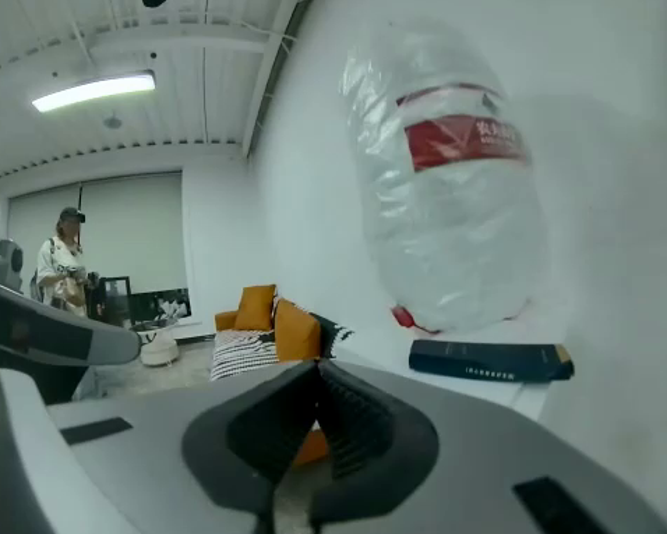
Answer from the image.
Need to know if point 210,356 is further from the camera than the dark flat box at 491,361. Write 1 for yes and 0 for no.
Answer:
1
